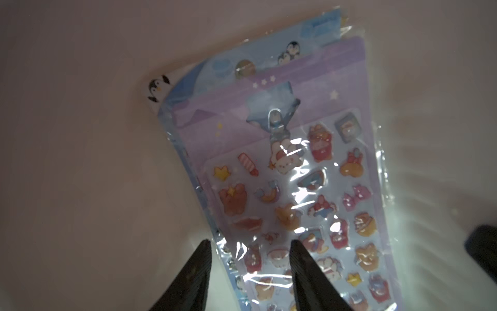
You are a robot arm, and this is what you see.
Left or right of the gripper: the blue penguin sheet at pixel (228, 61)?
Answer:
left
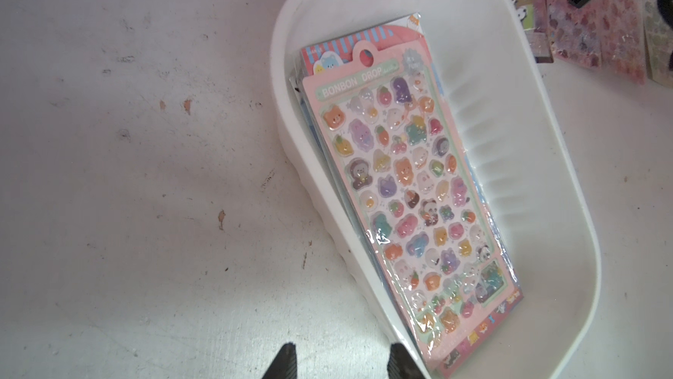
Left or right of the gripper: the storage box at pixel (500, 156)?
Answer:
right
